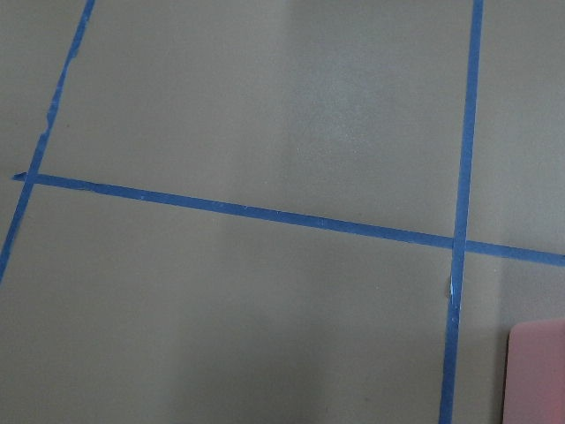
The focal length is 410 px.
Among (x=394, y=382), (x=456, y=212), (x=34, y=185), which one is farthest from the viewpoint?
(x=34, y=185)

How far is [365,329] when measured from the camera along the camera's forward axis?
0.34 m

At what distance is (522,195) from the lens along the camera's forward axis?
360 mm

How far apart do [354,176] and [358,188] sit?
0.040ft

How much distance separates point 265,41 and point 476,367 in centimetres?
35.3

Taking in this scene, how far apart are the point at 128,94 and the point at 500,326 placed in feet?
1.31

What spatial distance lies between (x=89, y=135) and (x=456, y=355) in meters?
0.39

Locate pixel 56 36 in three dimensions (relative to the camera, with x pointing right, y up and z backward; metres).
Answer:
(-0.236, 0.181, -0.424)

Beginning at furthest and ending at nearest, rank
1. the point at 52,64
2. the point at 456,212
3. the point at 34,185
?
1. the point at 52,64
2. the point at 34,185
3. the point at 456,212

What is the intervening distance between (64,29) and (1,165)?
15.6cm

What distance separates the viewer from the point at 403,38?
0.40 m

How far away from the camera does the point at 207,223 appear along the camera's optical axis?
369 millimetres

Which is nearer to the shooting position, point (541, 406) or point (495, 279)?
point (541, 406)

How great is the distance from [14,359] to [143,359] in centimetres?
11.3

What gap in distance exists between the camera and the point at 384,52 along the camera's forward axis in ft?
1.31

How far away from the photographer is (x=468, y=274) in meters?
0.35

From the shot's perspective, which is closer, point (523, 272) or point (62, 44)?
point (523, 272)

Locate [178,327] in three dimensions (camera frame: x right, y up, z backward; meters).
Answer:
(-0.089, -0.099, -0.348)

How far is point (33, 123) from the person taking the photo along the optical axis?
1.316 feet

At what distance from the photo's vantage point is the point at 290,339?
342mm

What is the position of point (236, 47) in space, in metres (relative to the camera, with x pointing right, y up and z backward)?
(-0.048, 0.164, -0.410)

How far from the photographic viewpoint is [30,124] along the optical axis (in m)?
0.40

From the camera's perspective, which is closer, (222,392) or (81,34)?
(222,392)
